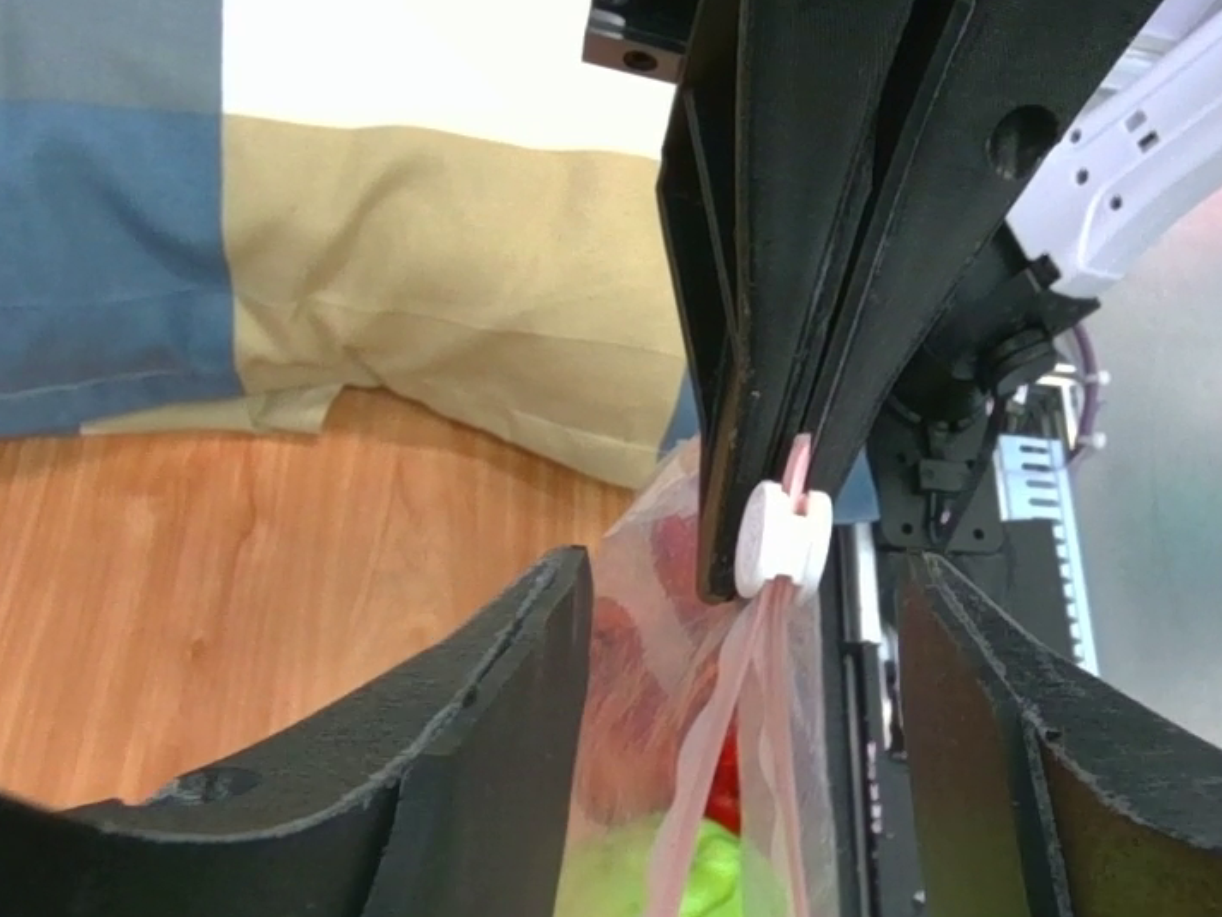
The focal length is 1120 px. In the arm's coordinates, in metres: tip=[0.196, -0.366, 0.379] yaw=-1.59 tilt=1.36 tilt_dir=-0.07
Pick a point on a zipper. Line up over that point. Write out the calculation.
Zipper: at (751, 679)
Going straight down, the gripper lands at: (719, 624)
Gap right in the image ≈ 0.005 m
Gap up in the image ≈ -0.008 m
Image right, in the arm's axes = (cos(yaw), sin(yaw)) = (cos(-1.59), sin(-1.59)) = (-0.019, -1.000)
Image up, in the arm's axes = (-sin(yaw), cos(yaw)) = (1.000, -0.019)
Move = gap right × image right + gap up × image up = 0.005 × (-0.019, -1.000) + (-0.008) × (1.000, -0.019) = (-0.008, -0.005) m
Goal = tip + move = (0.196, -0.366) + (-0.008, -0.005) = (0.188, -0.371) m
Length of the move = √((-0.008)² + (-0.005)²) = 0.009 m
Already lined up (within 0.02 m)? 0.009 < 0.02, so yes
